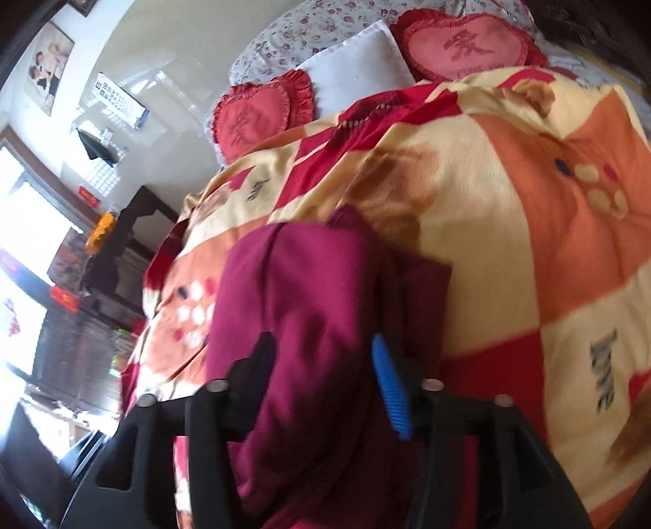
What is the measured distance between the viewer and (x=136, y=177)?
53.49 inches

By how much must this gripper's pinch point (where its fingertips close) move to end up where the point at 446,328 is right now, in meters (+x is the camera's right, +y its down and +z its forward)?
(0.078, 0.000, 0.021)

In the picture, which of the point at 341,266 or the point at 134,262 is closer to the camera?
the point at 341,266

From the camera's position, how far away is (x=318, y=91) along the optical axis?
545 mm

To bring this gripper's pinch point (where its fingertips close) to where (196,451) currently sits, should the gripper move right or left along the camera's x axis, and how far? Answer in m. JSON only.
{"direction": "left", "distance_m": 0.035}

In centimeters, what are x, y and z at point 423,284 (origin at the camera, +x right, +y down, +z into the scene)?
(6.0, 0.7, 14.6)

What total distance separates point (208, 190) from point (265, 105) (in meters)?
0.33

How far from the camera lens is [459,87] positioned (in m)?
0.24

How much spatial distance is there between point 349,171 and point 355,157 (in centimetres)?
2.4

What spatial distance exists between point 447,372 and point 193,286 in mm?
386

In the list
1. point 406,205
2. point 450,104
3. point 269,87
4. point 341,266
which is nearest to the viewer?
point 341,266

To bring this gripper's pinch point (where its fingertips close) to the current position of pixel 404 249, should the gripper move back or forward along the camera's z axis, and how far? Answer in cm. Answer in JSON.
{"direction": "forward", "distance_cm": 4.6}

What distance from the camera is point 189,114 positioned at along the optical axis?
3.332ft

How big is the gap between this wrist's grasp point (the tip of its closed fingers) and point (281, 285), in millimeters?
60

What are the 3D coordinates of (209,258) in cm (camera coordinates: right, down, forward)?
(-18.2, -2.3, 36.0)

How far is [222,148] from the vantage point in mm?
769

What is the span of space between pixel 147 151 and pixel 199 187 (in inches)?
18.90

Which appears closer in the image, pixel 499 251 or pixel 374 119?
pixel 499 251

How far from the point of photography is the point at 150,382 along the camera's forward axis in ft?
1.20

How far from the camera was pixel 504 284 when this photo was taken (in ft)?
0.48

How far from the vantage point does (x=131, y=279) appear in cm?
193.6

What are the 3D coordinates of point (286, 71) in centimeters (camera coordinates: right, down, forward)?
(-12.3, -61.8, 57.7)

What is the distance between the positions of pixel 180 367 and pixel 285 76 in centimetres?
78.5

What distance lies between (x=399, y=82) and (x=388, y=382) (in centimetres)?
69.9

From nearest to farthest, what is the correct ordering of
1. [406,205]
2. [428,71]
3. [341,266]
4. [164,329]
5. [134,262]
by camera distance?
[341,266]
[406,205]
[164,329]
[428,71]
[134,262]

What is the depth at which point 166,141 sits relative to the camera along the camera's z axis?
3.763 ft

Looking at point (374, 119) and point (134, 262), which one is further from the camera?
point (134, 262)
